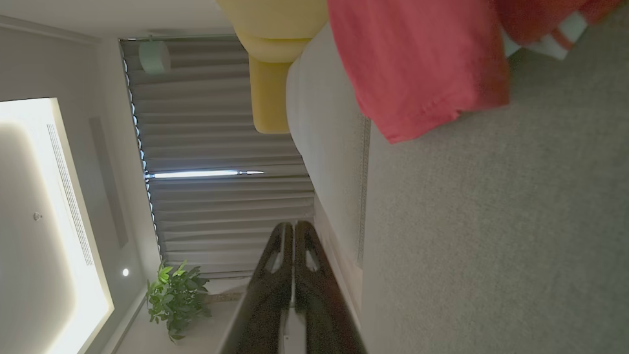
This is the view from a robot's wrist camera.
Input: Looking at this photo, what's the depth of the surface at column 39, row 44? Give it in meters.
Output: 2.411 m.
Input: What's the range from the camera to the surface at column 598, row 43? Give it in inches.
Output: 4.6 in.
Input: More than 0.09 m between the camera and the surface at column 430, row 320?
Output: Yes.
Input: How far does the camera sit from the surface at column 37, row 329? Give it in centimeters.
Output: 230.7 cm.
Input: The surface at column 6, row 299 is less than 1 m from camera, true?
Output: No.
